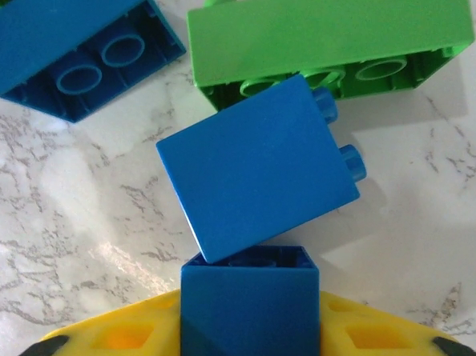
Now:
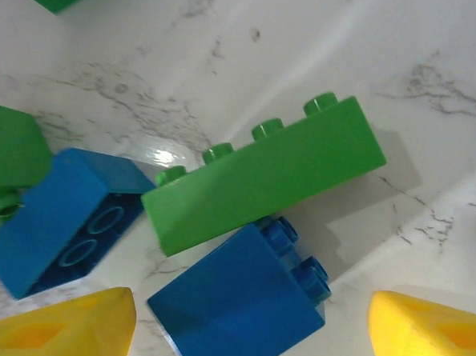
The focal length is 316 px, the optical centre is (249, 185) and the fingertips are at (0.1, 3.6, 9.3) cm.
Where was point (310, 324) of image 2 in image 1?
[344, 195]
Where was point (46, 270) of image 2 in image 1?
[35, 75]
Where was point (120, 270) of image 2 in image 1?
[116, 128]
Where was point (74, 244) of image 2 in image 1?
[77, 62]
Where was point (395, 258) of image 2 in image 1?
[417, 182]
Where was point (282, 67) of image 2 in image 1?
out of view
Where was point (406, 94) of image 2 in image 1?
out of view
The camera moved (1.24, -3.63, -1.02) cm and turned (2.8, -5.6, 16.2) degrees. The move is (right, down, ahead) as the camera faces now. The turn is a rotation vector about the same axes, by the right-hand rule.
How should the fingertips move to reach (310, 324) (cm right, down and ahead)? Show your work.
Match in image 1: (344, 195)
Lens distortion: small
Corrected for the turn = (344, 195) rotated by (-2.8, 5.6, -16.2) degrees = (380, 179)
Disparity in y = 179 − 324 = -145 px
Pixels from centre = 179 − 185 = -6 px
Depth = (focal length × move down − pixels from centre × move ahead) / disparity = (316 × (-3.63) − (-6) × (-1.02)) / (-145) = (-1147.08 − 6.12) / (-145) = -1153.2 / (-145) = 8.0 cm
Right of the camera = (x − centre x) × depth / focal length = (310 − 249) × 8.0 / 316 = 1.5 cm
Down from the camera = (y − centre y) × depth / focal length = (324 − 185) × 8.0 / 316 = 3.5 cm
Offset = (right, down, depth) − fingertips = (1.5, 3.5, 8.0) − (0.1, 3.6, 9.3) = (1.4, -0.1, -1.3) cm
Between the fingers? yes
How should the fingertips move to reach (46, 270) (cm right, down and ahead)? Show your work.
Match in image 1: (35, 75)
Lens distortion: small
Corrected for the turn = (35, 75) rotated by (-2.8, 5.6, -16.2) degrees = (61, 153)
Disparity in y = 153 − 270 = -117 px
Pixels from centre = 153 − 185 = -32 px
Depth = (focal length × move down − pixels from centre × move ahead) / disparity = (316 × (-3.63) − (-32) × (-1.02)) / (-117) = (-1147.08 − 32.64) / (-117) = -1179.72 / (-117) = 10.1 cm
Right of the camera = (x − centre x) × depth / focal length = (46 − 249) × 10.1 / 316 = -6.5 cm
Down from the camera = (y − centre y) × depth / focal length = (270 − 185) × 10.1 / 316 = 2.7 cm
Offset = (right, down, depth) − fingertips = (-6.5, 2.7, 10.1) − (0.1, 3.6, 9.3) = (-6.6, -0.9, 0.8) cm
Between the fingers? no
